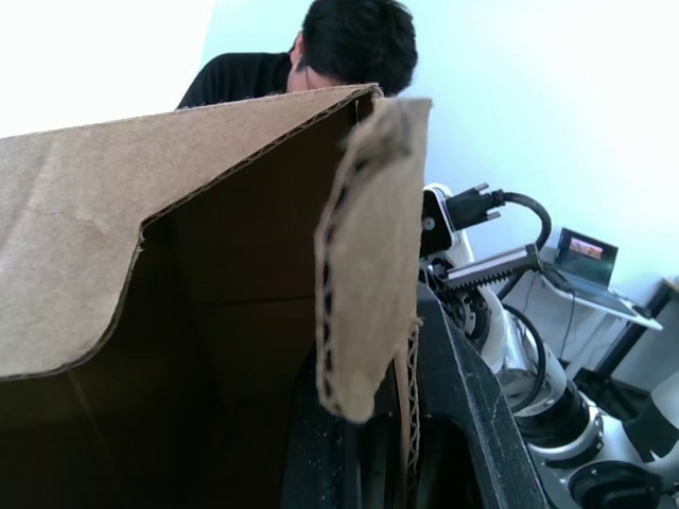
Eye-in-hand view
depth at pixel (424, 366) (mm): 68
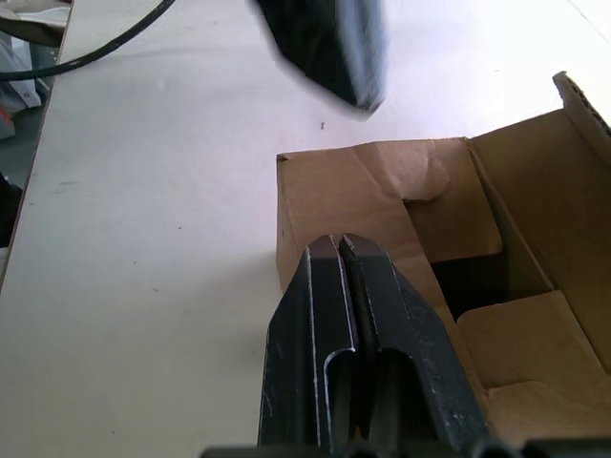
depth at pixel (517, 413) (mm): 81
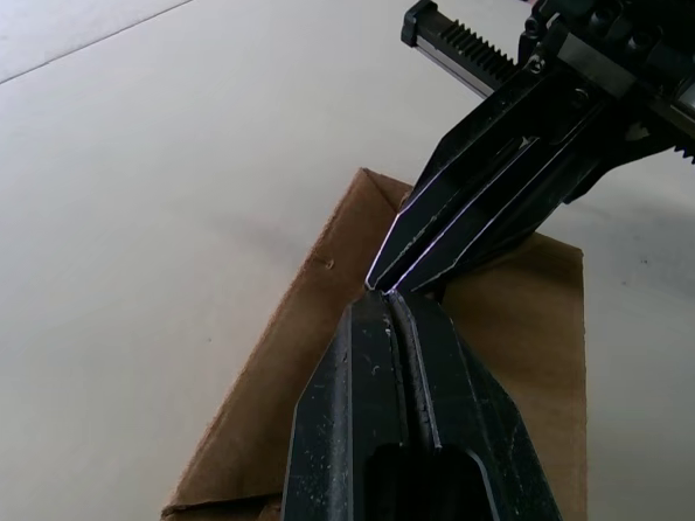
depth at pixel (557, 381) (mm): 107
